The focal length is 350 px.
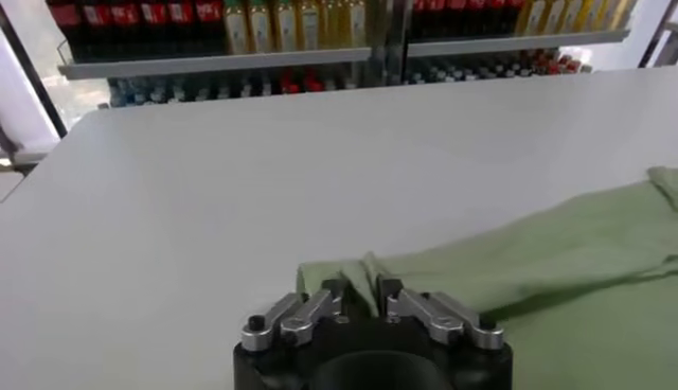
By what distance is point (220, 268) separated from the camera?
0.31m

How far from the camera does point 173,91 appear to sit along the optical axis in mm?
1150

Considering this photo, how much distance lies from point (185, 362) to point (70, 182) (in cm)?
29.7

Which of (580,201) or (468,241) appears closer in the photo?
(468,241)

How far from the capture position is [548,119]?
0.55m

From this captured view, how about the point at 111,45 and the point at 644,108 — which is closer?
the point at 644,108

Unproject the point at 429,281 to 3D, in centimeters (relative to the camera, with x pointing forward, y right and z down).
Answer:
(26.6, 6.9, 6.1)

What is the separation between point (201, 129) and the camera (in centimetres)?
51.0

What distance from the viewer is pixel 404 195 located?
39.3 centimetres

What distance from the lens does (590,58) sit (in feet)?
5.98

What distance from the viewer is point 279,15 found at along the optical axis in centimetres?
100.1

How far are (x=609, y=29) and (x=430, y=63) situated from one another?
633 mm

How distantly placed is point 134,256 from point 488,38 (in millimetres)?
1243

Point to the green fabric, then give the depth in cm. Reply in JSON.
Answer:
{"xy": [530, 265], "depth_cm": 29.4}

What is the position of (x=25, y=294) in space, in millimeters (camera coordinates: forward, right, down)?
(286, -258, 77)

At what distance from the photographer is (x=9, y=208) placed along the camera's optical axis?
37.0cm

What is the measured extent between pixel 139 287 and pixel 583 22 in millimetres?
1544

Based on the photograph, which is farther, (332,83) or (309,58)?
(332,83)
